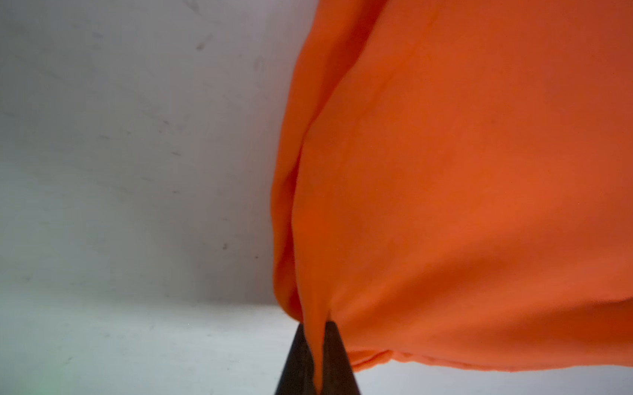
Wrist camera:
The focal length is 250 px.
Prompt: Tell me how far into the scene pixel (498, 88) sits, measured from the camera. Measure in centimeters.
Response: 7.6 cm

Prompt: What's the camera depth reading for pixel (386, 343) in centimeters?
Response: 11.4 cm

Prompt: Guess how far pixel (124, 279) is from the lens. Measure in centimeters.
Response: 9.3 cm

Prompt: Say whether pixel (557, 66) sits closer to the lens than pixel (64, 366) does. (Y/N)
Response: Y

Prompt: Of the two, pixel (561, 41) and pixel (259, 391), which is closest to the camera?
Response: pixel (561, 41)

